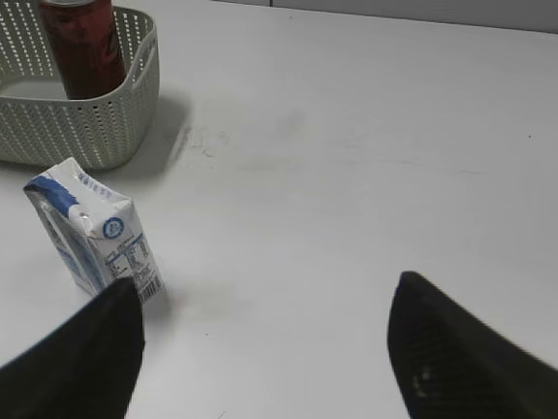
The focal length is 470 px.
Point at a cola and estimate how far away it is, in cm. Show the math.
Pixel: (82, 49)
Endpoints: (53, 52), (118, 38)
Size in the image = sqrt((118 - 53)^2 + (52 - 38)^2) = 66 px
True size ≈ 5.3 cm
Depth = focal length * true size / size in the image = 470 * 5.3 / 66 = 37.7 cm
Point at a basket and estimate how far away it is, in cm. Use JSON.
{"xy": [78, 131], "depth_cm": 39.2}
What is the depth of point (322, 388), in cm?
30.6
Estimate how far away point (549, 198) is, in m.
0.420
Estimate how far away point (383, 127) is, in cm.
48.4
